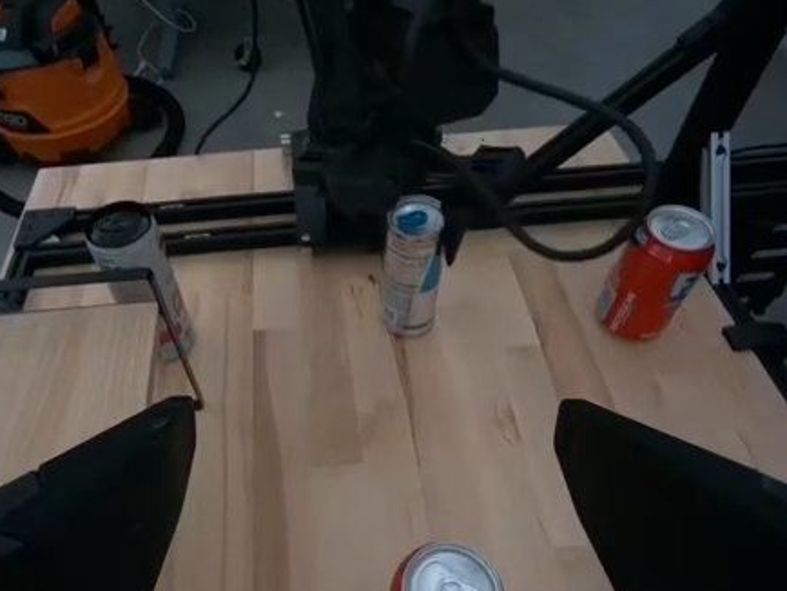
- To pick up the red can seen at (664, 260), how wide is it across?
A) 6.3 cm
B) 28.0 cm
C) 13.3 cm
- A
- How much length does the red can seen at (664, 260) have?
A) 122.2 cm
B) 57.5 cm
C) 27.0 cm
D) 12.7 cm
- D
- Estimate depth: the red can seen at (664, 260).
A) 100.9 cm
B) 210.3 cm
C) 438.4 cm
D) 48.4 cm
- D
